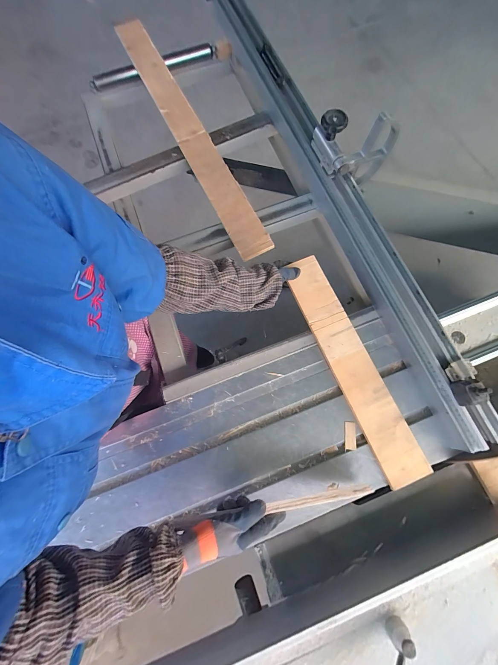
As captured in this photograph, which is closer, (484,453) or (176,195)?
(484,453)

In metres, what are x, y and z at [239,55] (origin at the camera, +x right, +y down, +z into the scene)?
(-0.028, -0.833, 0.772)

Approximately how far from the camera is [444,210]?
1068 mm

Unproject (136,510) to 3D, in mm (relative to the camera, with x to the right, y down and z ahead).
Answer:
(-225, 354, 510)

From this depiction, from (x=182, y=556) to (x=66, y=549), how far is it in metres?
0.157

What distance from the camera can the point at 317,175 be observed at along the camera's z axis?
0.647 meters

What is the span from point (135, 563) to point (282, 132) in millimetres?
997

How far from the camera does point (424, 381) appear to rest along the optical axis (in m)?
0.563

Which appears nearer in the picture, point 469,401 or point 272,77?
point 469,401

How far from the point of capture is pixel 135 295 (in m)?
0.354

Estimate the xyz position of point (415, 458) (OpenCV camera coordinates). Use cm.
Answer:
(33.3, 25.2, 51.2)

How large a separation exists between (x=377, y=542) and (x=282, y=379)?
35.2 centimetres

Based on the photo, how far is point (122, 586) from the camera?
0.327 meters

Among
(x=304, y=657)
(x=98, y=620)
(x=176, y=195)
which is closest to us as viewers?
(x=98, y=620)

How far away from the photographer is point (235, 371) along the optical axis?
576 millimetres

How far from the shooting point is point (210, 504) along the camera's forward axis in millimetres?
535

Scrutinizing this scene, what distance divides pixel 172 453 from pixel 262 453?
0.194 m

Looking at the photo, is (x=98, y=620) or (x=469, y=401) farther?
(x=469, y=401)

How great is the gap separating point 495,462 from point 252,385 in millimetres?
505

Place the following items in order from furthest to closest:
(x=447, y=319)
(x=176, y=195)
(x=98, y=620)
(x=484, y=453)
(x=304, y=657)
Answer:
1. (x=176, y=195)
2. (x=447, y=319)
3. (x=484, y=453)
4. (x=304, y=657)
5. (x=98, y=620)

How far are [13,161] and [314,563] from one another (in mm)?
695

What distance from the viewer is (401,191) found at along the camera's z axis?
103.4cm

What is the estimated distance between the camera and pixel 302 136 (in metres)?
0.668
